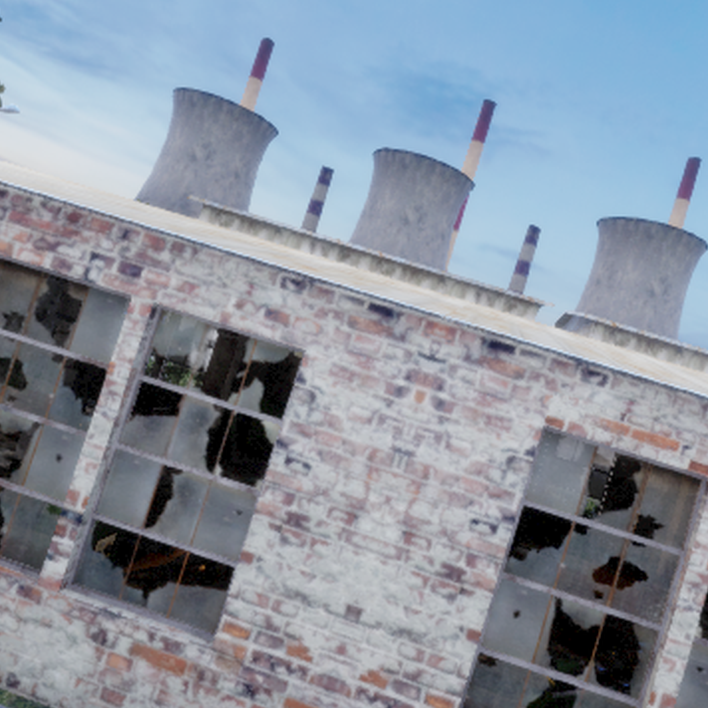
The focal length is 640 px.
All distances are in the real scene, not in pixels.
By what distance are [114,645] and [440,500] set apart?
3695mm

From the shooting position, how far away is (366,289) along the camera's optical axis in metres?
6.98

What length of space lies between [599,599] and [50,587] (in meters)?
12.3

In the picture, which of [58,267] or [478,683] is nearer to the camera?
[58,267]

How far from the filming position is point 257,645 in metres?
6.82

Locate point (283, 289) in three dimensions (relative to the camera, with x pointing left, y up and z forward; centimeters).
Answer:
(70, 68, 682)

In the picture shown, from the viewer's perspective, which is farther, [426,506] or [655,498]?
[655,498]

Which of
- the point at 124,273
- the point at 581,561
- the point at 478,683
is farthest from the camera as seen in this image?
the point at 581,561

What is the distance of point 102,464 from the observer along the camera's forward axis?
724 centimetres

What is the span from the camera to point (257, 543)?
6834 millimetres

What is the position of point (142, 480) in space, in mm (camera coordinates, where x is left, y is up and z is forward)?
(2637, -1606, 8726)

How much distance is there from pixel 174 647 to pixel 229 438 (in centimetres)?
1126

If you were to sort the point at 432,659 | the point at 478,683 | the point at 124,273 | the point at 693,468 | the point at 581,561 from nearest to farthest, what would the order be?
the point at 693,468 < the point at 432,659 < the point at 124,273 < the point at 478,683 < the point at 581,561

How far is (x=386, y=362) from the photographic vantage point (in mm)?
6585

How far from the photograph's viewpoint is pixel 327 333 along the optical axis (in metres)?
6.72

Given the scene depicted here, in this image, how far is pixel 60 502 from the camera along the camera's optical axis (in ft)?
24.3

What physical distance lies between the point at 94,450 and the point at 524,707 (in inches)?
225

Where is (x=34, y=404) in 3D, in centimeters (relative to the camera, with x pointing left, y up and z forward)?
(486, -77, 1077)

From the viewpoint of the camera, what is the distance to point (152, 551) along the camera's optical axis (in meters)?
8.76

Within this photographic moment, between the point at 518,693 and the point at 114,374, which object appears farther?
the point at 518,693

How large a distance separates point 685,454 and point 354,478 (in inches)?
131

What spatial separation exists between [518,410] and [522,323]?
3.69 metres

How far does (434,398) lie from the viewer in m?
6.48
